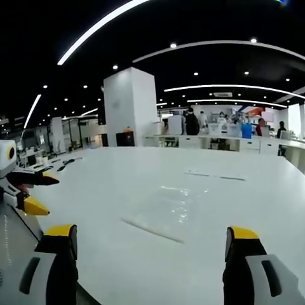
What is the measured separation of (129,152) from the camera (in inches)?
48.14

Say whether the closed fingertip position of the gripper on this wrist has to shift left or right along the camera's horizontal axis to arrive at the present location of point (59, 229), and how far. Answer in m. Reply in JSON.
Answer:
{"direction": "left", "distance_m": 0.079}

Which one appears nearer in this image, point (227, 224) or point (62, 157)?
point (227, 224)

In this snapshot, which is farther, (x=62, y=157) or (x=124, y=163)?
(x=62, y=157)

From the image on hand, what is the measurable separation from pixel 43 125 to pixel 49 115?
0.52 meters

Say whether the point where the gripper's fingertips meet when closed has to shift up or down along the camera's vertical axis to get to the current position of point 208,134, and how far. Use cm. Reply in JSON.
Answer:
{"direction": "up", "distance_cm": 39.2}

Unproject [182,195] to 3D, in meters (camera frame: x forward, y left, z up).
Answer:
(0.424, -0.099, -0.142)

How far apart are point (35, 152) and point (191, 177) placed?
5300 millimetres

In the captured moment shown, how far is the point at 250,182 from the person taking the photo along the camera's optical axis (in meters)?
0.44

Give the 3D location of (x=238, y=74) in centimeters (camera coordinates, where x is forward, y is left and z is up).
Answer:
(321.5, -281.0, 267.5)

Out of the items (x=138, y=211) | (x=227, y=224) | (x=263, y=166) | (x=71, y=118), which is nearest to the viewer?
(x=227, y=224)

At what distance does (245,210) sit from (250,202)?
5.3 cm

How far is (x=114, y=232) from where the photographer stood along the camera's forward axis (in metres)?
0.27

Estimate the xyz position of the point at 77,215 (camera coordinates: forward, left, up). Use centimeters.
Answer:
(32.0, 22.2, -18.3)

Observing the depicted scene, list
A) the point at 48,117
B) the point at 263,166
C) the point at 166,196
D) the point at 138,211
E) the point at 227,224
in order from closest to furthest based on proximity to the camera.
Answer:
the point at 227,224 < the point at 138,211 < the point at 166,196 < the point at 263,166 < the point at 48,117

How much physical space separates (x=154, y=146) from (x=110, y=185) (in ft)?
8.64

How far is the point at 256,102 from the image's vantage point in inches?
186.07

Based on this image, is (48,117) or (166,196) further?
(48,117)

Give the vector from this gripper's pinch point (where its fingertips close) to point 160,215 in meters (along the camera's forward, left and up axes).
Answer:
(0.203, -0.012, -0.100)

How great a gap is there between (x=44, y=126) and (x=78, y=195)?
6380 mm

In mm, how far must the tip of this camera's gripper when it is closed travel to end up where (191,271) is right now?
146

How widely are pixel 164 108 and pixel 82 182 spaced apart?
5.67 metres

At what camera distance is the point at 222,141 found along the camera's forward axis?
414.8cm

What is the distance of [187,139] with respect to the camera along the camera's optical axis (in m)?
2.40

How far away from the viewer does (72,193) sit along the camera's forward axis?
1.519ft

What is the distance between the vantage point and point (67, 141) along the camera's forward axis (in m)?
5.28

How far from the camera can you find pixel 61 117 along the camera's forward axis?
5082 millimetres
